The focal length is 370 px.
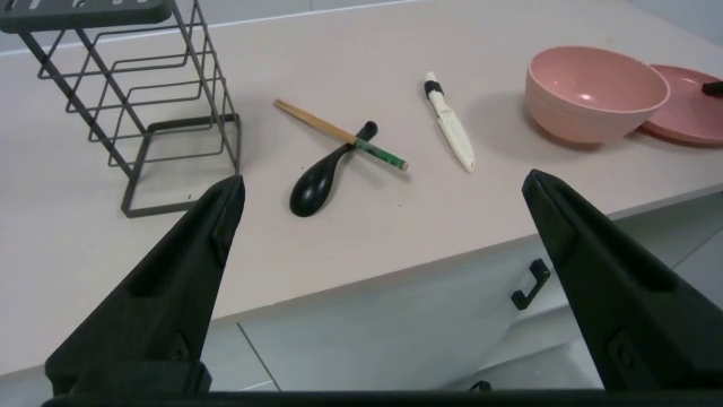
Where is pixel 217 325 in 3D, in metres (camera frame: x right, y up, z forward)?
(-0.121, -0.098, 0.308)

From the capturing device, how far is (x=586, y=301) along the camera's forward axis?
94 millimetres

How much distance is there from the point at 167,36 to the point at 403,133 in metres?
0.508

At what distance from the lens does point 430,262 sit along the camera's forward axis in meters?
0.331

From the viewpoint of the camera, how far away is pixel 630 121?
37.7 centimetres

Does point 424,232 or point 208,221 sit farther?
point 424,232

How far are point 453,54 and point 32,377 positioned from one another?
648 millimetres

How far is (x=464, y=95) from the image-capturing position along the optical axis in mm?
520

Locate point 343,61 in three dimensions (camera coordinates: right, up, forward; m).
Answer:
(-0.027, 0.237, 0.593)

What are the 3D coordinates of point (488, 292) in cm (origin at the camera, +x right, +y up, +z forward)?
(16.0, -10.5, 46.1)

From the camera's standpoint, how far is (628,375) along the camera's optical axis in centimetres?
7.9

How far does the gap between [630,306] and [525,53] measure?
0.636 m

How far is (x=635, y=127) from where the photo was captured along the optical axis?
0.392 metres

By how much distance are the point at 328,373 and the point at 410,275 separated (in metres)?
0.278

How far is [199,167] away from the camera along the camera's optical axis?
1.370 ft

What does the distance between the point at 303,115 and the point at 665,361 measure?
0.450 metres

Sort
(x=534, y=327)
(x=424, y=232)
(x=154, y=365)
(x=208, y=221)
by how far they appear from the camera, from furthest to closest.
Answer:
1. (x=534, y=327)
2. (x=424, y=232)
3. (x=208, y=221)
4. (x=154, y=365)

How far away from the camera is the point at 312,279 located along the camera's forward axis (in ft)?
1.056

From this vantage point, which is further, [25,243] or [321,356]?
[321,356]

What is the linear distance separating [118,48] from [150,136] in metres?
0.303

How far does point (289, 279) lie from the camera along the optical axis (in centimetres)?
32.2

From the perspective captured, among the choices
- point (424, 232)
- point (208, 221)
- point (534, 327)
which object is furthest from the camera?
point (534, 327)

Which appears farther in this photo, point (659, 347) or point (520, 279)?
point (520, 279)
